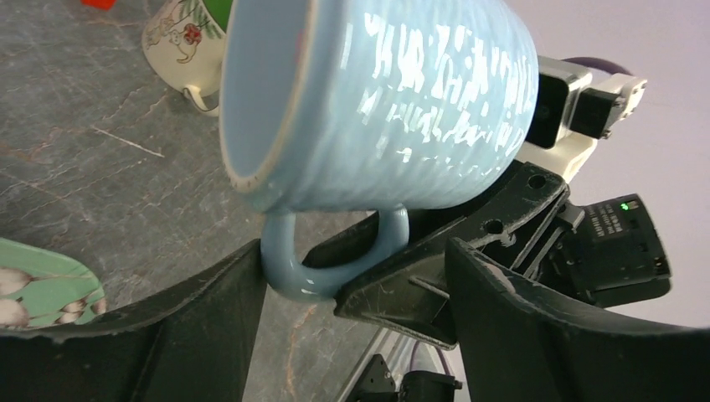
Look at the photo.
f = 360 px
Reading across the image the way English is read, which one comes later, the floral mug near (183, 33) or the handle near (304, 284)? -> The handle.
With left and right reversed by mistake, which of the floral mug near (183, 33) or the handle would be picked as 'the one on the left'? -> The handle.
Cropping in from just one edge, from which edge, bottom or top, would the blue mug near (378, 92) survive longer than the handle? -> Bottom.
After applying np.flipud to the image, which would appear higher, the handle or the blue mug near (378, 92)? -> The handle.
